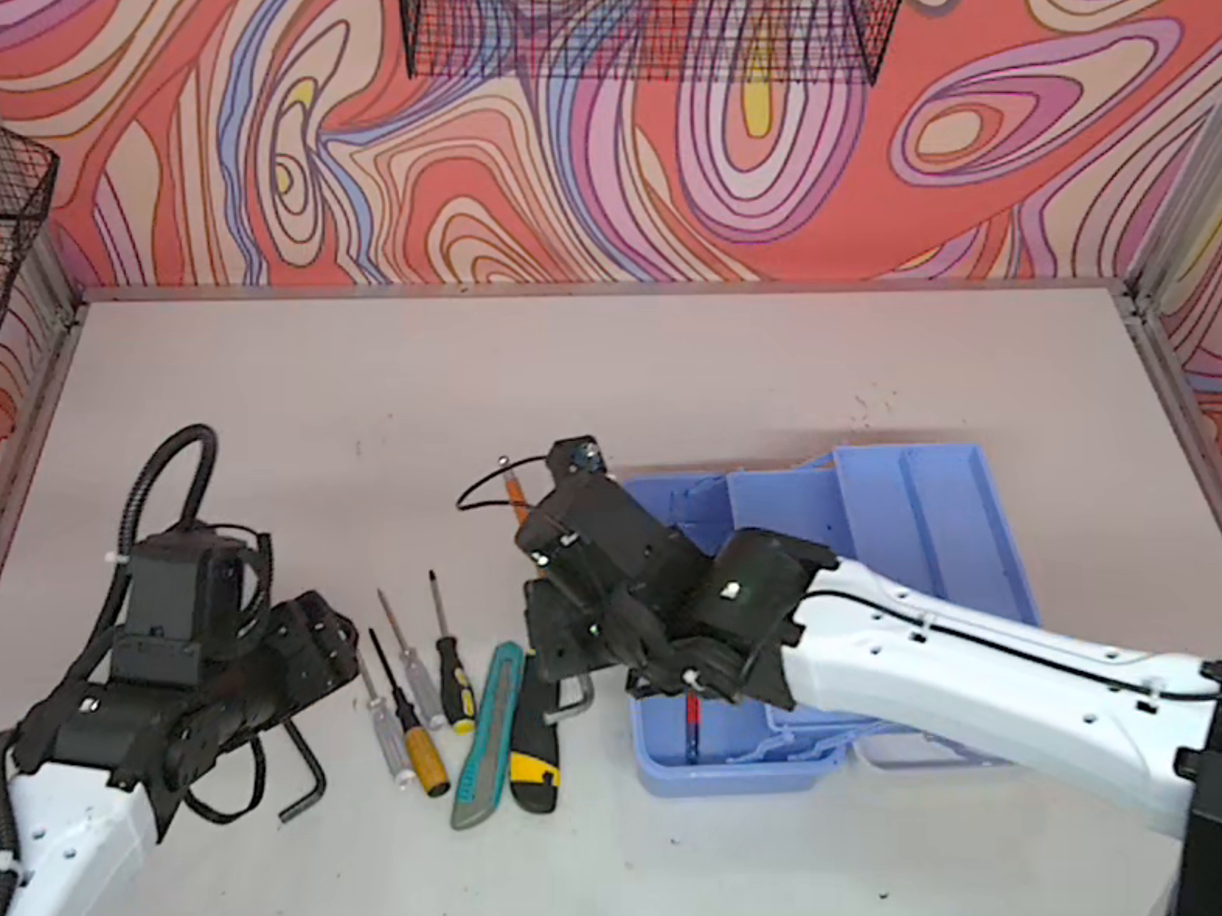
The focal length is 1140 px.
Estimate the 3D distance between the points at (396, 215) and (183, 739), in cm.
73.3
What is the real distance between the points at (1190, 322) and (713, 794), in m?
0.76
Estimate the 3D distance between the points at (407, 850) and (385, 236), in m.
0.64
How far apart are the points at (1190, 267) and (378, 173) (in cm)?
87.3
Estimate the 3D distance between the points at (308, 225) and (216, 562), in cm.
64.7
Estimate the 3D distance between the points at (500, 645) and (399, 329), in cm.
43.3
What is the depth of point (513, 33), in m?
1.05
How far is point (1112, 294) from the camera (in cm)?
127.3
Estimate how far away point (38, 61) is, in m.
1.06
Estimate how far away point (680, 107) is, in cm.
112.5
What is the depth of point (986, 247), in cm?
126.2
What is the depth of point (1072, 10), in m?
1.05
